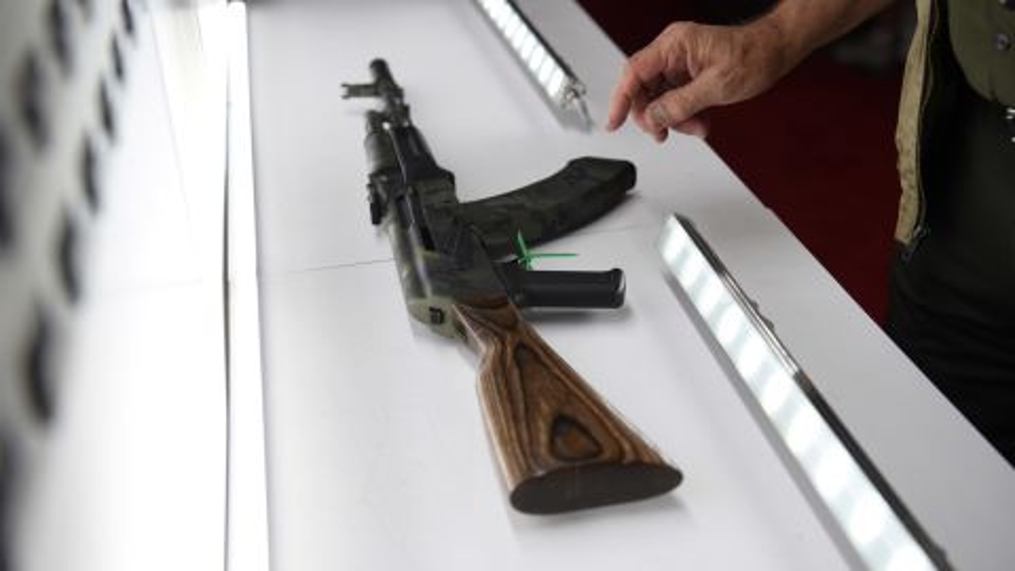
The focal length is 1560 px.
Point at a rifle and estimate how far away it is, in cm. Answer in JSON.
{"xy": [491, 297], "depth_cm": 139.9}
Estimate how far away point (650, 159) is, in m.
1.757
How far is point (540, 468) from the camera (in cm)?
120.8
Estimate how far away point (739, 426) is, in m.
1.350
